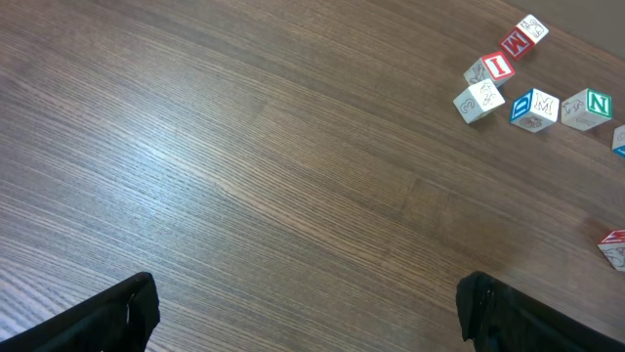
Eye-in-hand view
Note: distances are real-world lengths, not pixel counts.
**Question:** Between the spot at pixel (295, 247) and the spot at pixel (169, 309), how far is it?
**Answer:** About 109 mm

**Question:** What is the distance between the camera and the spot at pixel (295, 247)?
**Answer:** About 274 mm

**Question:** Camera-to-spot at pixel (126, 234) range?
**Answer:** About 257 mm

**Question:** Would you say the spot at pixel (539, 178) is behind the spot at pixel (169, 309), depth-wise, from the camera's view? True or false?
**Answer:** True

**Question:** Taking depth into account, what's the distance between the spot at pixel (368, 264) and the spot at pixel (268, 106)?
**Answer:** About 176 mm

